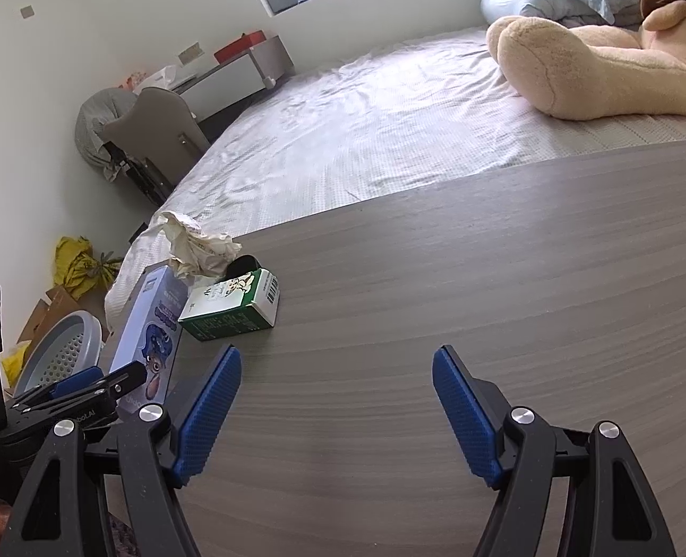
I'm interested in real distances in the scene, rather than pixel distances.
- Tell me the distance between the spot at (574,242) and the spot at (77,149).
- About 198.1 centimeters, straight-line.
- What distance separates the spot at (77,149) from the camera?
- Somewhere near 120.1 centimeters.
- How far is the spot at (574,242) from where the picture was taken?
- The depth is 17.7 centimeters.
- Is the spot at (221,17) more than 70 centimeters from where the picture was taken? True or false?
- true
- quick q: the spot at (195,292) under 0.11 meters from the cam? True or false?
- false
